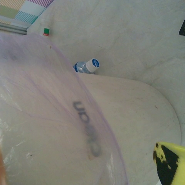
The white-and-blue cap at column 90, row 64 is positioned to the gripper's right.
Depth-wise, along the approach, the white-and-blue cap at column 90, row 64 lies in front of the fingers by 32 centimetres.
